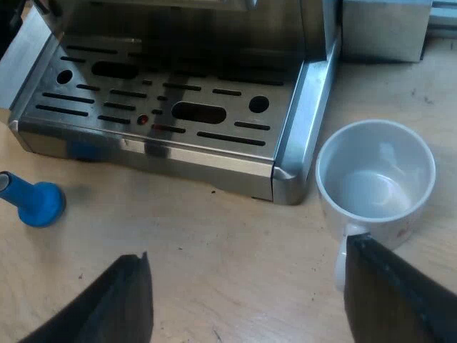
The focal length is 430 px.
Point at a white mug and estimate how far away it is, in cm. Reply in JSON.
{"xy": [375, 166], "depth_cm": 39.1}
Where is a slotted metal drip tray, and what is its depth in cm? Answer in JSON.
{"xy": [166, 96], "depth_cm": 43.1}
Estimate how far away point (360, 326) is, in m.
0.109
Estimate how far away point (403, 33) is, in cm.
41.0
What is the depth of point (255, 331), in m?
0.380
